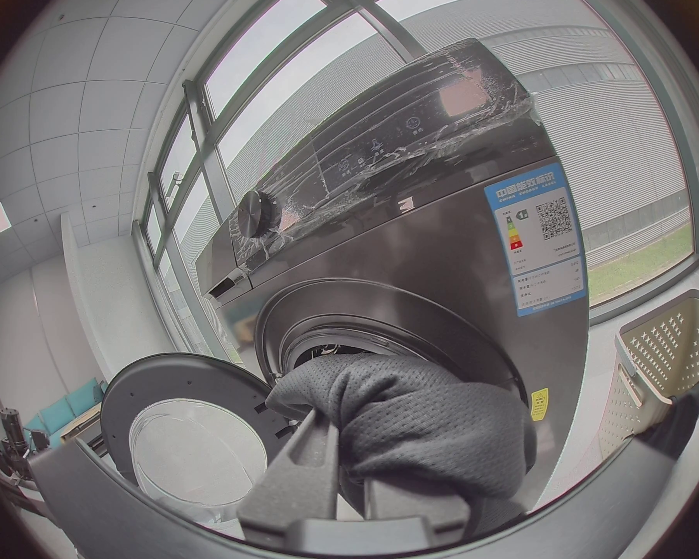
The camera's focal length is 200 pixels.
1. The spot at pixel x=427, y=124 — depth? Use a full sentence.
Seen from the camera, the spot at pixel x=427, y=124 lies at a depth of 12.1 cm.
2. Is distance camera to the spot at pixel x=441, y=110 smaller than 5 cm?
No
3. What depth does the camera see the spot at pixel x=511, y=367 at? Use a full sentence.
The z-distance from the camera to the spot at pixel x=511, y=367 is 15.3 cm.
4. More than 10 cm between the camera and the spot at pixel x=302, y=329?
Yes
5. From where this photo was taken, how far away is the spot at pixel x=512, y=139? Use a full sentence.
Measured from the camera, the spot at pixel x=512, y=139 is 10.1 cm away.
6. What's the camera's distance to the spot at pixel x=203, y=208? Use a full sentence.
The distance from the camera to the spot at pixel x=203, y=208 is 153.8 cm.
